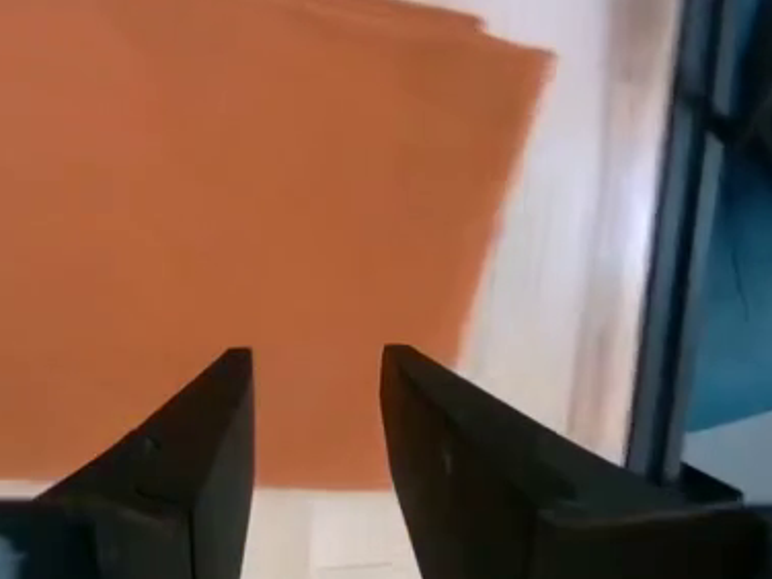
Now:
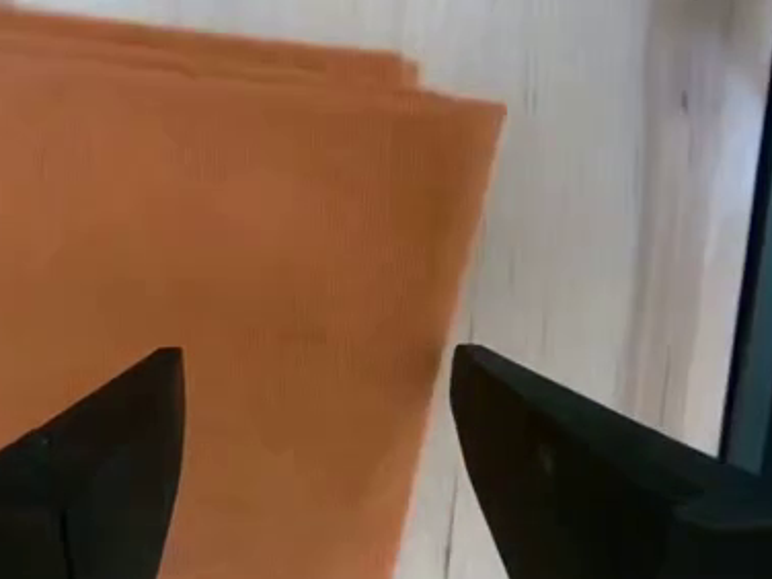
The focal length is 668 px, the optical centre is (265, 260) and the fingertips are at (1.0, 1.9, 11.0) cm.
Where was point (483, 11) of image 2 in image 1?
out of view
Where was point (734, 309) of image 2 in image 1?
[649, 229]
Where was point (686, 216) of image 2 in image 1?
[628, 145]
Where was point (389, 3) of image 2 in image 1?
out of view
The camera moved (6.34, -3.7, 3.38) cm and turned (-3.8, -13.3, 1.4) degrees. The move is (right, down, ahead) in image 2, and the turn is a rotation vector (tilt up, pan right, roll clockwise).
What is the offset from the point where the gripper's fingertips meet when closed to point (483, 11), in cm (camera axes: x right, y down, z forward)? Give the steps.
In image 1: out of view, so can't triangulate
Depth by eye: about 11.5 cm
Right of the camera = (x - centre x) * depth / focal length = (483 - 265) * 11.5 / 668 = 3.8 cm
Down from the camera = (y - centre y) * depth / focal length = (11 - 260) * 11.5 / 668 = -4.3 cm
From the fingertips = (right, down, depth) - fingertips = (3.8, -4.3, 11.5) - (1.0, 1.9, 11.0) = (2.8, -6.2, 0.5) cm
Between the fingers? no
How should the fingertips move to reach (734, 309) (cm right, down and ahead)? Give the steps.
In image 1: (649, 229)
Lens distortion: small
With the camera's turn undone = (649, 229) rotated by (3.8, 13.3, -1.4) degrees = (894, 161)
Disparity in x = 894 - 734 = 160 px
Pixels from centre = 894 - 265 = 629 px
Depth = (focal length * move right - pixels from centre * move ahead) / disparity = (668 * 6.34 - 629 * 3.38) / 160 = (4235.12 - 2126.02) / 160 = 2109.1 / 160 = 13.2 cm
Right of the camera = (x - centre x) * depth / focal length = (734 - 265) * 13.2 / 668 = 9.3 cm
Down from the camera = (y - centre y) * depth / focal length = (309 - 260) * 13.2 / 668 = 1.0 cm
From the fingertips = (right, down, depth) - fingertips = (9.3, 1.0, 13.2) - (1.0, 1.9, 11.0) = (8.3, -0.9, 2.2) cm
Between the fingers? no
